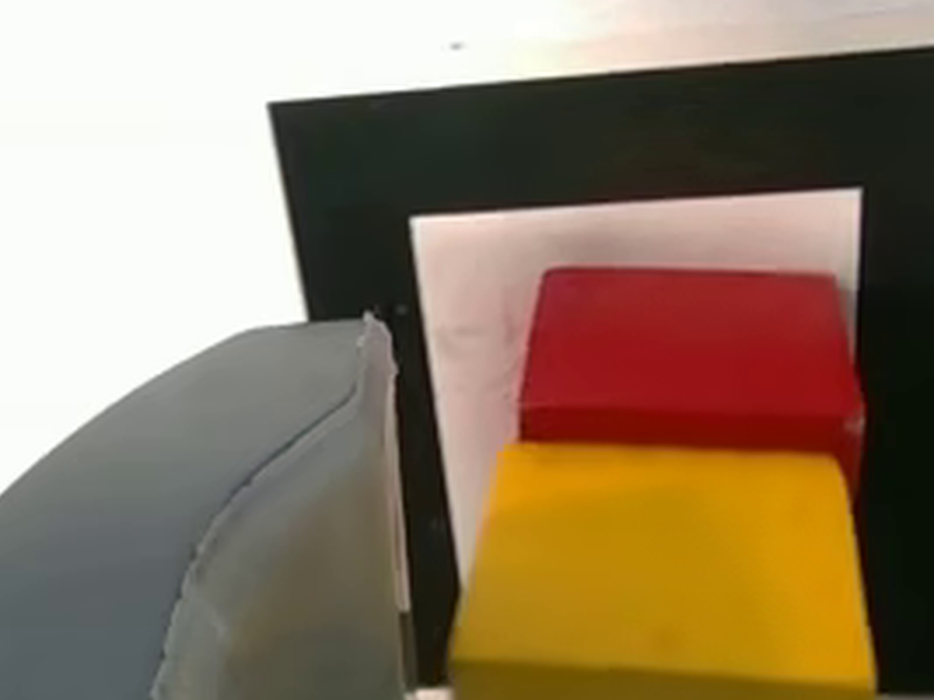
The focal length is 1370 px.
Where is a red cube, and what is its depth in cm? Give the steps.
Pixel: (645, 355)
Edge pixels: (532, 336), (858, 384)
Size in pixels = √((858 − 532)² + (384 − 336)²) = 330 px
Actual size ≈ 4.1 cm
Depth = focal length × actual size ÷ size in pixels = 1370 × 4.1 ÷ 330 = 17.0 cm
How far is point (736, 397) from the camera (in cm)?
16.2
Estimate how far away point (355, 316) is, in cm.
20.6
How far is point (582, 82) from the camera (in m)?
0.18
